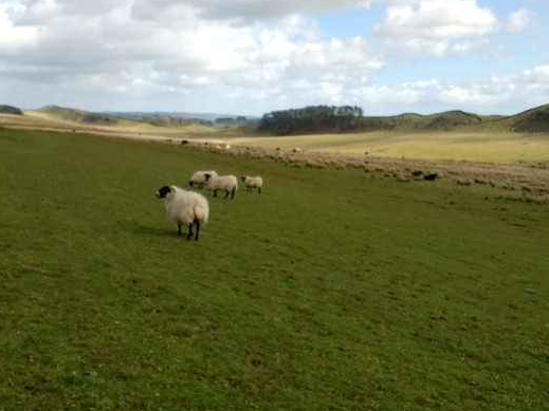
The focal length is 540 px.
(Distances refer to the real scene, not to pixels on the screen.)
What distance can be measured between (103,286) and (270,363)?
12.7 feet

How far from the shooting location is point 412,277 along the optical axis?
51.7 ft

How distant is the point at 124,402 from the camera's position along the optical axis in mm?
6224

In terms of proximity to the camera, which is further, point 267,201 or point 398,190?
point 398,190

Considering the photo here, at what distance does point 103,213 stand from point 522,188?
3680 cm

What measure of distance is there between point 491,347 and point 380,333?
2247 millimetres

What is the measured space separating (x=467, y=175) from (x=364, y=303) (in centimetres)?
4544

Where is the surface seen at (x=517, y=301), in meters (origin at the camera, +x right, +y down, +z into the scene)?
(6.42, 2.54, 14.89)

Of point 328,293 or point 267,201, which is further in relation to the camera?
point 267,201

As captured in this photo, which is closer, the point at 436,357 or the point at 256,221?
the point at 436,357

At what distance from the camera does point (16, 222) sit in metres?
14.5

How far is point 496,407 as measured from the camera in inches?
323

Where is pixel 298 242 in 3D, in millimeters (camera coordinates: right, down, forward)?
(805, 1253, 18457)

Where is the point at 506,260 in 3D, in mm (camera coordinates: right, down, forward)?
(8367, 1987, 20316)

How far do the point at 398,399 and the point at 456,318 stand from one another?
17.0 ft

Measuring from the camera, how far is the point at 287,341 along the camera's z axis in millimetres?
9240

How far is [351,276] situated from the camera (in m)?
14.9

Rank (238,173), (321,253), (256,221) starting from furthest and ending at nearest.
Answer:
1. (238,173)
2. (256,221)
3. (321,253)

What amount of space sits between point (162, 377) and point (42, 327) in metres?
2.15

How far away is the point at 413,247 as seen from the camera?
2054 cm

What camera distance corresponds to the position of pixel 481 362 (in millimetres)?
10009

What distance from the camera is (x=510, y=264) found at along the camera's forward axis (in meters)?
19.6

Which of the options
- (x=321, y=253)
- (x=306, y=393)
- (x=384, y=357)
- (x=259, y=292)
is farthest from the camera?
(x=321, y=253)
